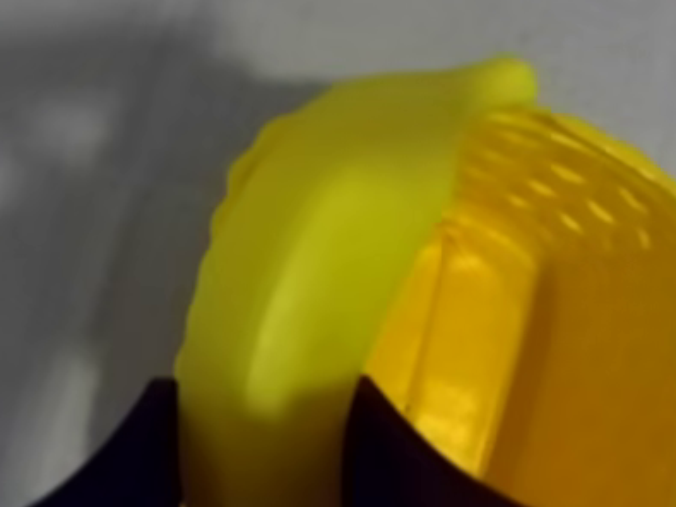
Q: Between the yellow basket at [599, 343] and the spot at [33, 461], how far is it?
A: Approx. 10.8 inches.
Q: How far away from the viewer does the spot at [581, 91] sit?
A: Approx. 13.6 inches.
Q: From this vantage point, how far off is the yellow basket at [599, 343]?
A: Approx. 10.8 inches.
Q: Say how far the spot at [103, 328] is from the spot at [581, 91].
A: Approx. 11.1 inches.
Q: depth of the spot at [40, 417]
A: Approx. 11.6 inches.
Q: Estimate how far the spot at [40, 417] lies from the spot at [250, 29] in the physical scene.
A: Approx. 8.7 inches.
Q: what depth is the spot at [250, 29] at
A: Approx. 12.7 inches.
